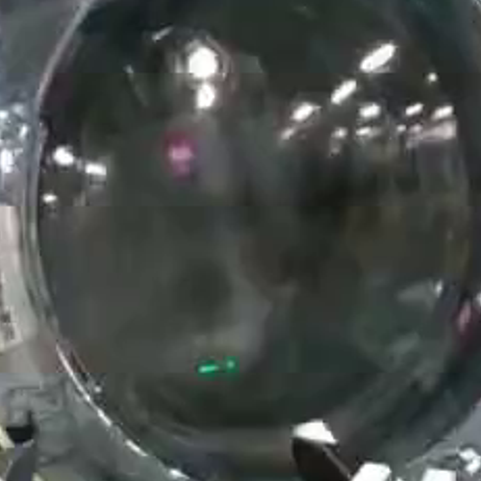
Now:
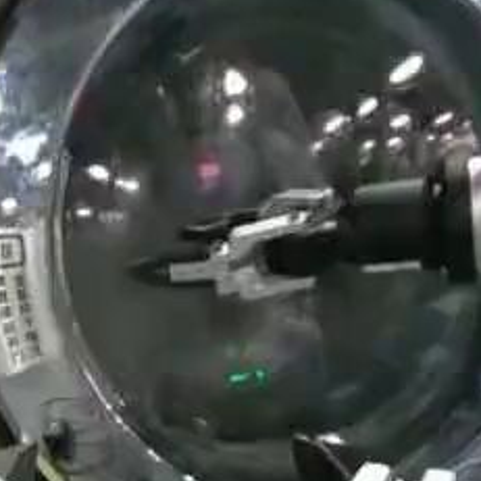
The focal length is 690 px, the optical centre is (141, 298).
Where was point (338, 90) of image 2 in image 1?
[311, 75]
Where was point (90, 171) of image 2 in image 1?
[57, 156]
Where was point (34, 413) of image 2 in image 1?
[0, 401]
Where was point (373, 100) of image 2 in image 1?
[350, 85]
